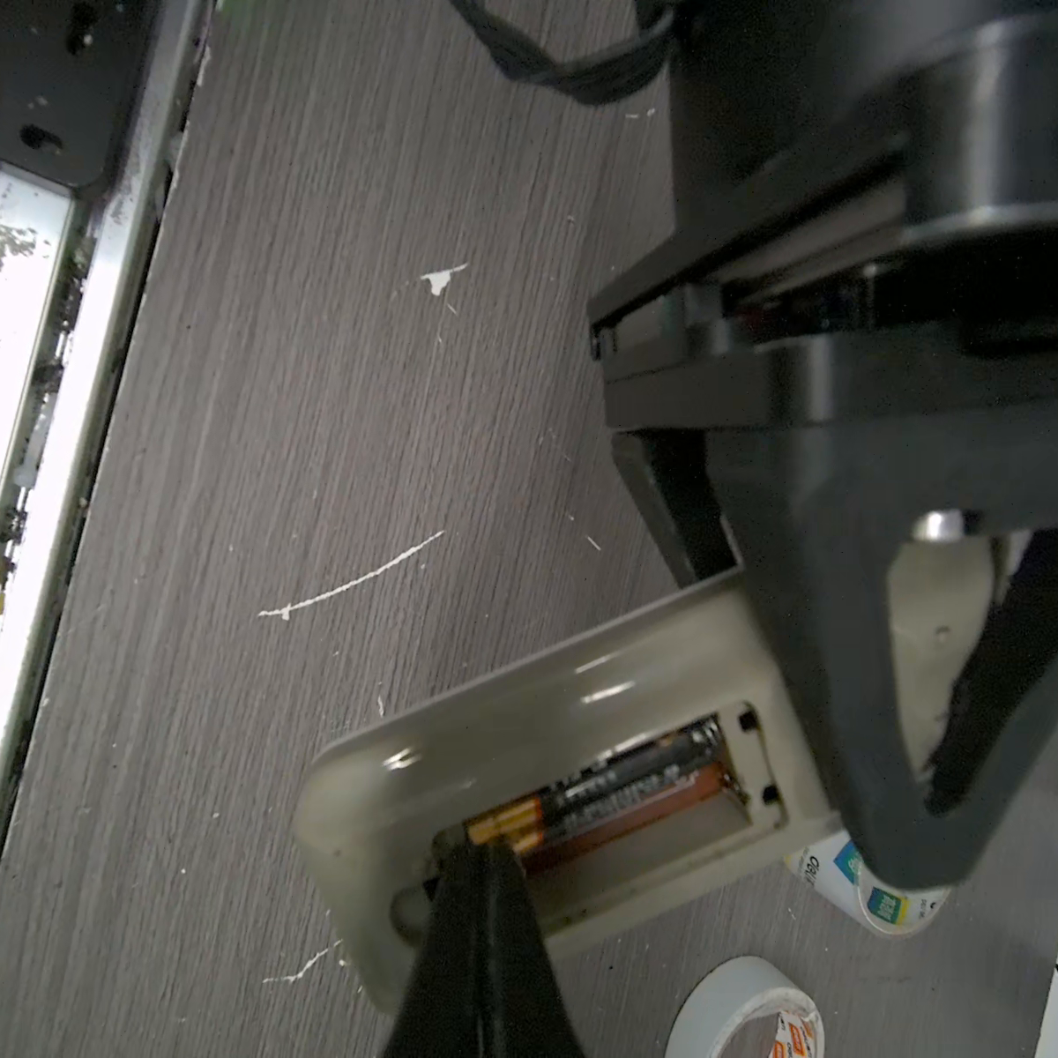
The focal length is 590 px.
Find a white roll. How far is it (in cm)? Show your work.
Location: (747, 989)
Edges: (681, 1006), (815, 1006)
Size in pixels = 815 - 681 = 134 px
True size: about 7.7 cm
Distance = focal length * true size / size in pixels = 590 * 7.7 / 134 = 33.9 cm
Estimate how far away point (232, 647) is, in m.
0.227
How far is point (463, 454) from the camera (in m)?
0.256
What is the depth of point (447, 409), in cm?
25.1
